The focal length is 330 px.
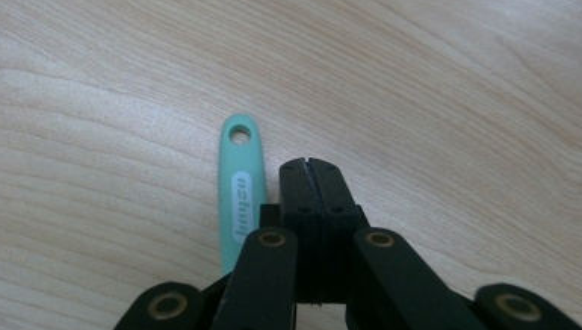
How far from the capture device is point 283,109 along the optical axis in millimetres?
129

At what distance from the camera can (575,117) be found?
145 mm

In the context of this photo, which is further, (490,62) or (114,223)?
(490,62)

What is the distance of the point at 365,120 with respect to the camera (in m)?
0.13

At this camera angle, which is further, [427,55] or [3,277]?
[427,55]

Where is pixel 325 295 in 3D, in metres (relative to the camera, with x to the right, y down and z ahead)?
(0.008, 0.031, 0.079)

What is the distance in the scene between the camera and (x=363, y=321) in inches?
2.74

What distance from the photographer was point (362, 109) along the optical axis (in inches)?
5.25

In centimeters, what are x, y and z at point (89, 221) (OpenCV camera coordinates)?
(-7.1, 2.0, 11.3)

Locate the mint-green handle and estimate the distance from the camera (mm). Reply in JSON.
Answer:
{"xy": [242, 186], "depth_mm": 113}

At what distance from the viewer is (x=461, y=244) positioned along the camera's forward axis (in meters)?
0.13

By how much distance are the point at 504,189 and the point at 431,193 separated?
3.1 centimetres

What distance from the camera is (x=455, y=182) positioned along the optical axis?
13.3 cm

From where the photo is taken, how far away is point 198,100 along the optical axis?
0.13 meters

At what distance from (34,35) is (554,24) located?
0.722 feet

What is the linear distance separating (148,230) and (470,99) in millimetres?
138

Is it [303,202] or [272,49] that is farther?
[272,49]

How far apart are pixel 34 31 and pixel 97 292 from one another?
102mm
